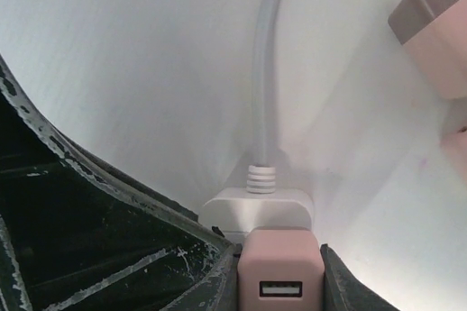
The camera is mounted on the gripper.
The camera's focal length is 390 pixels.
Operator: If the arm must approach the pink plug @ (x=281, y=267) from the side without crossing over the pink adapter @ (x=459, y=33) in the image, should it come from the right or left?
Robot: Left
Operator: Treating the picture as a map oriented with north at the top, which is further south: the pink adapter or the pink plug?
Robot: The pink plug
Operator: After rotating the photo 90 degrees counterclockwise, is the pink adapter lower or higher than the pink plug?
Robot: Higher
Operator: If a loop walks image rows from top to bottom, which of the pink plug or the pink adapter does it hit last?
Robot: The pink plug
